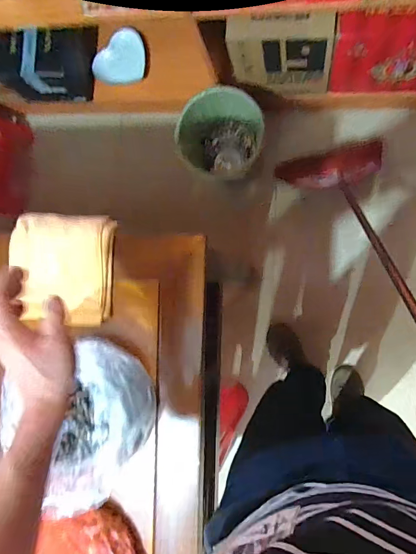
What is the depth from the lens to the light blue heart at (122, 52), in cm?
129.2
